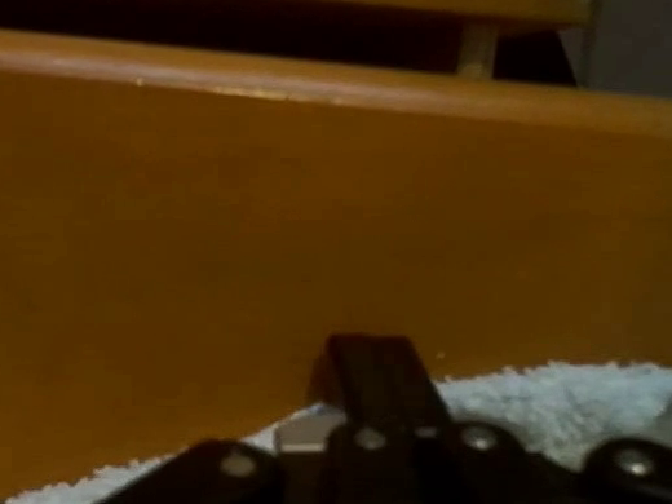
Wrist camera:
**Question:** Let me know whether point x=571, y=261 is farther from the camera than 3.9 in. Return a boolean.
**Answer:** True

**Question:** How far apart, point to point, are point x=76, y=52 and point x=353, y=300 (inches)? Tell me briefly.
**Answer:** The Euclidean distance from point x=76, y=52 to point x=353, y=300 measures 2.7 in.

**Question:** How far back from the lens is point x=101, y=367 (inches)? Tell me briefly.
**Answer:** The distance between the lens and point x=101, y=367 is 6.8 in.

